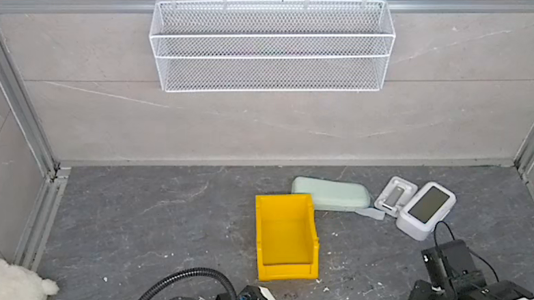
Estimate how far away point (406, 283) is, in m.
1.02
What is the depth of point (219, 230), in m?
1.11
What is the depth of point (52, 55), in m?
1.04
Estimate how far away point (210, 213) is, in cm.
114.0
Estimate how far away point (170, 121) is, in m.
1.17
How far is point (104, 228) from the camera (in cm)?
111.0
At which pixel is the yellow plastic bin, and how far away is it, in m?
(286, 232), 1.137 m
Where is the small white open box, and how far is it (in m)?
(392, 200), 1.144 m
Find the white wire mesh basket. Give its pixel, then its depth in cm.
(194, 55), 102.3 cm
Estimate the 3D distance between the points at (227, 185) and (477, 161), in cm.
64.6
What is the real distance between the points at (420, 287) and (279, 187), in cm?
46.9
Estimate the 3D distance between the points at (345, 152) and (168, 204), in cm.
46.1
